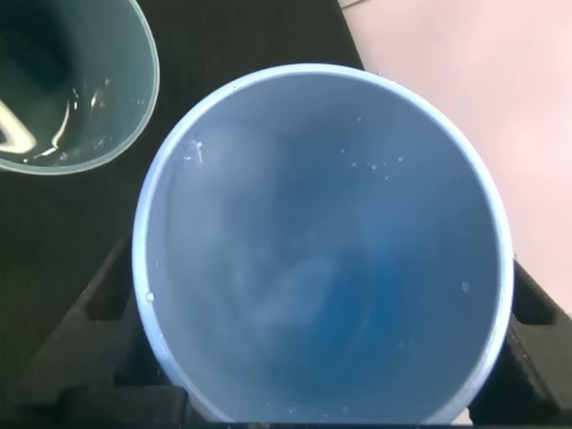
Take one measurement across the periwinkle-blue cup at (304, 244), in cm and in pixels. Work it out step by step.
Actual size ≈ 7.2 cm
Edges: (132, 244), (510, 244)
Size in pixels = 510 − 132 = 378 px
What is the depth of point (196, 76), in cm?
25.9
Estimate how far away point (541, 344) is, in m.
0.073
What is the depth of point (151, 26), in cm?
23.7
